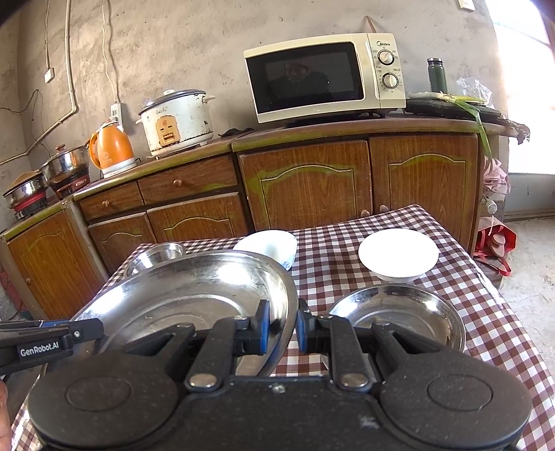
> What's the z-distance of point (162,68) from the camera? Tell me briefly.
Looks like 99.1 centimetres.
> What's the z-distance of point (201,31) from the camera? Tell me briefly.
Looks like 88.6 centimetres.
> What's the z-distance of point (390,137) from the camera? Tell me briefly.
Looks like 61.8 centimetres.
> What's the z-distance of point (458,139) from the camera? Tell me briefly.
Looks like 57.5 centimetres.
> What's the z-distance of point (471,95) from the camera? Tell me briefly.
Looks like 69.4 centimetres.
